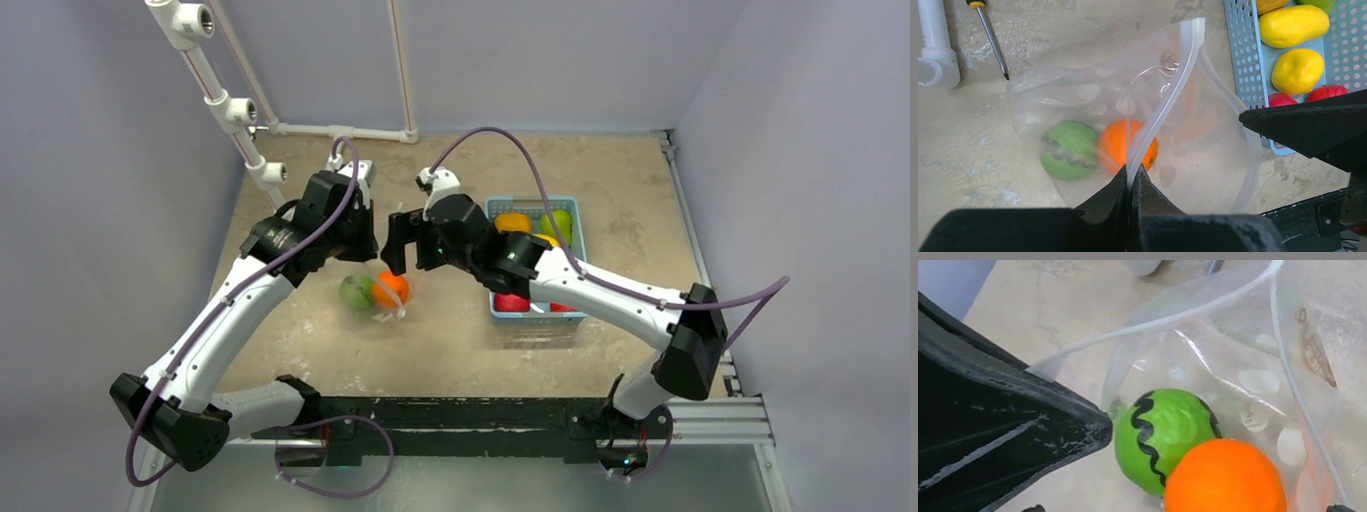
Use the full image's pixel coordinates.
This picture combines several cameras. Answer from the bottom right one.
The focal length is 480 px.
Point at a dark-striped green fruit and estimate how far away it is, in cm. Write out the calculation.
Location: (1163, 428)
Edge pixels: (1122, 471), (1195, 394)
Apparent span = √((1195 − 1122)² + (471 − 394)²) = 106 px
Real span ≈ 7.5 cm
Distance from the camera = focal length × real span ÷ apparent span = 480 × 7.5 ÷ 106 = 34.0 cm
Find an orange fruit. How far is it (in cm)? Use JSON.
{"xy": [1224, 499], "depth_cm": 27.8}
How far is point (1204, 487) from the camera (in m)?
0.284
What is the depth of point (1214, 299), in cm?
42.5
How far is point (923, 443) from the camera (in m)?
0.128
